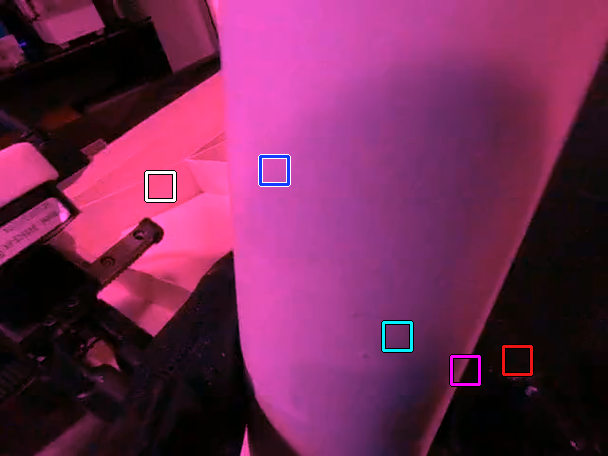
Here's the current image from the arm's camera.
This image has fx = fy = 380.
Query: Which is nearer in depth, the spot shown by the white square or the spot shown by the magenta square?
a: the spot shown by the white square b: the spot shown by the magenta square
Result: b
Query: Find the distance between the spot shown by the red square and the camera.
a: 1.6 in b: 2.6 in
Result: b
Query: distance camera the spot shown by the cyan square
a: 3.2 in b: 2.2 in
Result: b
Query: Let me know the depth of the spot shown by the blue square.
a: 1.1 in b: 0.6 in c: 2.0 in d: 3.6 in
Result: c
